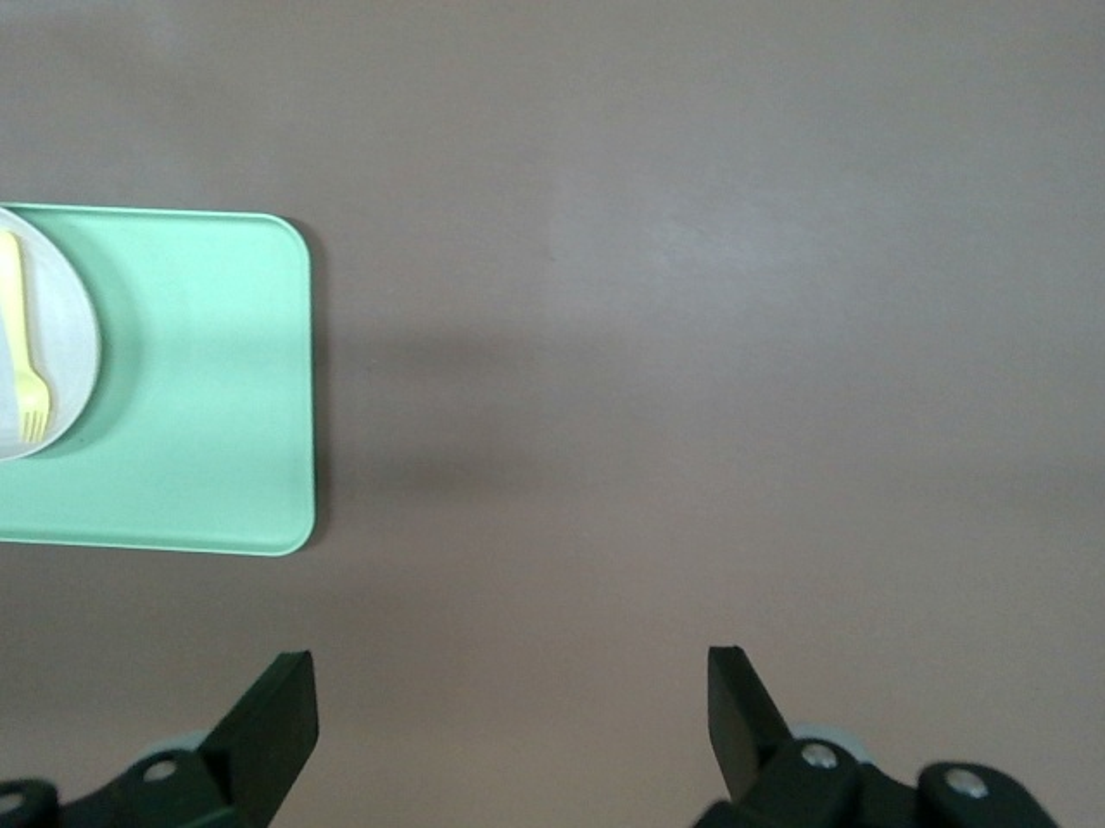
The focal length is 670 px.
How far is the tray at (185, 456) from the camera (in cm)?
53.2
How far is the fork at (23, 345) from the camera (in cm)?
50.2
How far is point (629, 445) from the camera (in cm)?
51.9
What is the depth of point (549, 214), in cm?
49.1
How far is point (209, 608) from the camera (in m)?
0.55
